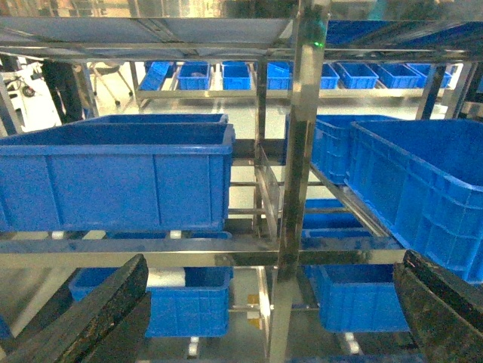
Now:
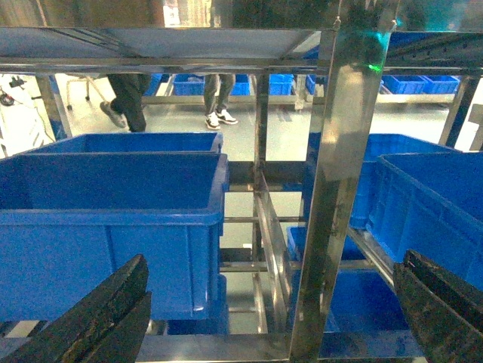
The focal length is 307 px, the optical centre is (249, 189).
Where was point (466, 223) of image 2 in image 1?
[400, 155]
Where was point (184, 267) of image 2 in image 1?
[205, 187]
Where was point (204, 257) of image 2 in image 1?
[220, 180]
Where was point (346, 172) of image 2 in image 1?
[309, 105]
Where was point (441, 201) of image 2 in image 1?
[387, 144]
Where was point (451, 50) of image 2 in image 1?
[392, 36]
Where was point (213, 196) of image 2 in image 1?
[226, 140]
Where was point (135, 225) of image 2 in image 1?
[173, 155]
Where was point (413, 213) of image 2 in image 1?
[373, 159]
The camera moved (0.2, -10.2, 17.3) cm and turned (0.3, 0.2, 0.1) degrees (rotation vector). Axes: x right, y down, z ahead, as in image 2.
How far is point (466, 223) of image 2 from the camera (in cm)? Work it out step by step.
In image 1: (400, 155)
Lens distortion: small
With the camera's turn undone = (400, 155) rotated by (-0.3, -0.2, -0.1) degrees = (399, 156)
Shift in x = 399 - 466 = -67 px
Pixels from centre = 399 - 249 = 150 px
Depth = (focal length × move right - pixels from centre × move ahead) / shift = (307 × 0.2 - 150 × 17.3) / (-67) = (61.4 - 2595) / (-67) = -2533.6 / (-67) = 37.8 cm
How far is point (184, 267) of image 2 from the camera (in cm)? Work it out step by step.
In image 1: (205, 187)
Lens distortion: small
With the camera's turn undone = (205, 187) rotated by (-0.3, -0.2, -0.1) degrees = (204, 189)
Shift in y = 189 - 267 = -78 px
Pixels from centre = 189 - 189 = 0 px
Depth = (focal length × move down - pixels from centre × move ahead) / shift = (307 × (-10.2) - 0 × 17.3) / (-78) = (-3131.4 - 0) / (-78) = -3131.4 / (-78) = 40.1 cm
